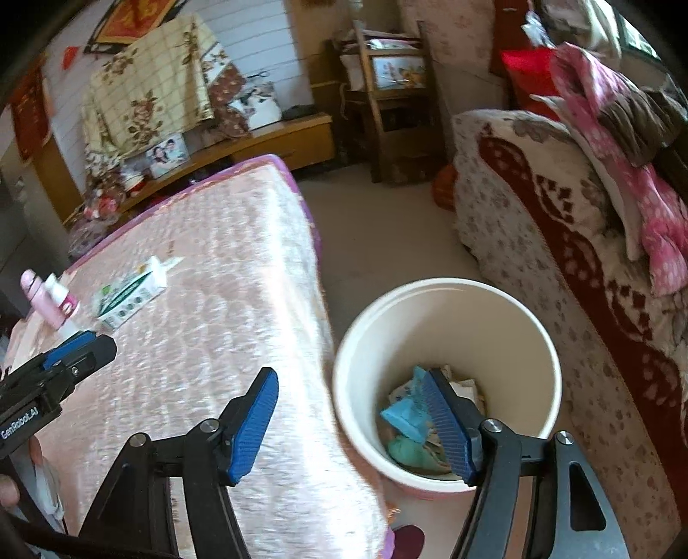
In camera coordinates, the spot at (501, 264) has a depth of 25.2 in.
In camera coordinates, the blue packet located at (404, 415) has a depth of 16.1 in.
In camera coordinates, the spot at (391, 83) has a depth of 36.5 in.
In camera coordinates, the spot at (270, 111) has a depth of 47.5 in.
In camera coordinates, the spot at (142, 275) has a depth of 10.8 in.
